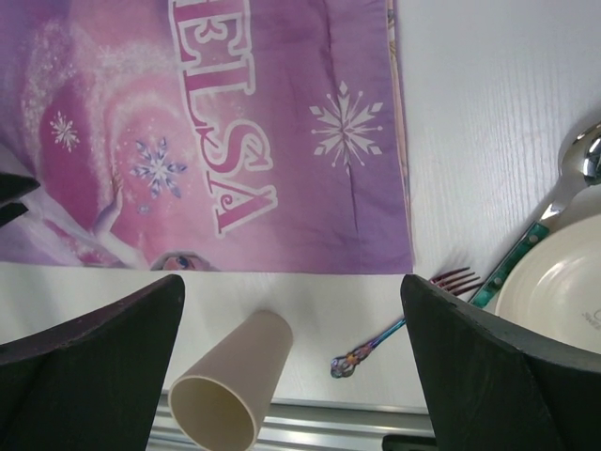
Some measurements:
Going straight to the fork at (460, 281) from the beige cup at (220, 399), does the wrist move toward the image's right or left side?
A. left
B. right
B.
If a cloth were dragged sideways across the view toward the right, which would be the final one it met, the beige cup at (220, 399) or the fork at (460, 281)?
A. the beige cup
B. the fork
B.
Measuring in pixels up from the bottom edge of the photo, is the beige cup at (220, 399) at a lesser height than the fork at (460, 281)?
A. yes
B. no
A.
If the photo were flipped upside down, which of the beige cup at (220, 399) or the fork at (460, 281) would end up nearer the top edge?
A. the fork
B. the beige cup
B.
